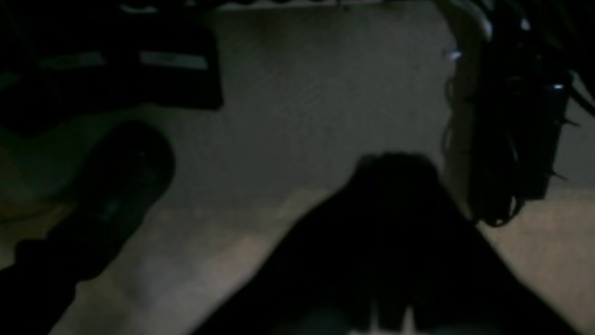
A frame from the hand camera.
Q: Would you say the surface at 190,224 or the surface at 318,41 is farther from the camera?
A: The surface at 190,224
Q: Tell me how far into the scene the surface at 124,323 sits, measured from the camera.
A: 42.0 in
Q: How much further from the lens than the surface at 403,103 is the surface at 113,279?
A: 14.5 in
